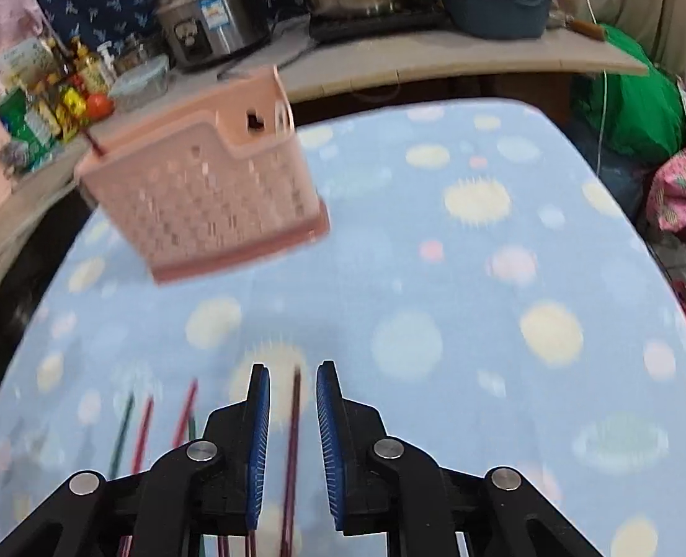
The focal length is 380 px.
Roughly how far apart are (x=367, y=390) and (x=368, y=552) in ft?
0.34

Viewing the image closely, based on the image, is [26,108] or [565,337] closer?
[565,337]

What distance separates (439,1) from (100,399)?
87.6 centimetres

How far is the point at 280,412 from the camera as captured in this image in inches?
9.62

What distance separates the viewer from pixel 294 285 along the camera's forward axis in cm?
31.6

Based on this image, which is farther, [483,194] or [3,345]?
[3,345]

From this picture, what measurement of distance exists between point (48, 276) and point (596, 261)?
2.797ft

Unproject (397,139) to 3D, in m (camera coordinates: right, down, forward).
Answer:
(0.068, -0.165, 0.435)

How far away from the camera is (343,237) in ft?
1.12

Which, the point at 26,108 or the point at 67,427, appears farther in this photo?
the point at 26,108

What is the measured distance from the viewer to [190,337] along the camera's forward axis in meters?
0.30

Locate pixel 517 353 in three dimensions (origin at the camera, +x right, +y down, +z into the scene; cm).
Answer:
(11.7, 4.8, 23.3)

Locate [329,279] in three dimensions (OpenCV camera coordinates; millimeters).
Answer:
(-11, 1, 312)

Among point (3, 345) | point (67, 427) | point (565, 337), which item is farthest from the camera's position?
point (3, 345)

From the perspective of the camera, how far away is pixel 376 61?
565 mm

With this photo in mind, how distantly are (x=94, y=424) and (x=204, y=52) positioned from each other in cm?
79.0

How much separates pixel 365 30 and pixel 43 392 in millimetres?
783

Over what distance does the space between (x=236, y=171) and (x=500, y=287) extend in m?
0.22

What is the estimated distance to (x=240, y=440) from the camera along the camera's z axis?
0.240 feet

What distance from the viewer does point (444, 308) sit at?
0.883ft

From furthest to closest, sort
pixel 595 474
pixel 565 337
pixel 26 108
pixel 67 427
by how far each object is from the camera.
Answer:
pixel 26 108
pixel 67 427
pixel 565 337
pixel 595 474

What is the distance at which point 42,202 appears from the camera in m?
0.46

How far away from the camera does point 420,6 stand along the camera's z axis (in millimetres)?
631
